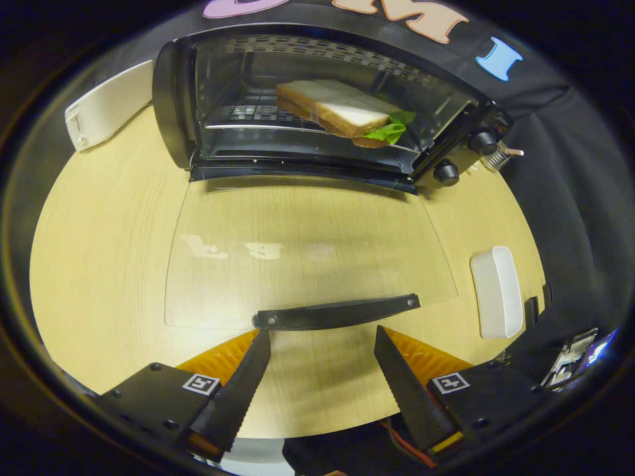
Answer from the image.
Query: I want to know how far the toaster oven @ (323, 112) is from the camera. A rough figure will do. Tell me briefly.
Result: That's 0.16 meters.
Query: which one closer to camera, the surface at (495, 291) or the surface at (444, 104)? Tell me briefly.
Result: Pretty sure it's the surface at (444, 104).
Query: The surface at (343, 403) and the white tray @ (498, 291): which of them is farther from the lens? Tell me briefly.
Result: The white tray @ (498, 291) is the farther one.
Query: Who's closer to the camera, the surface at (503, 197) or the surface at (465, 127)? Tell me briefly.
Result: The surface at (465, 127), I think.
Query: Does the gap between the lens and the surface at (165, 298) exceed 0.4 meters? True or false?
Result: False.
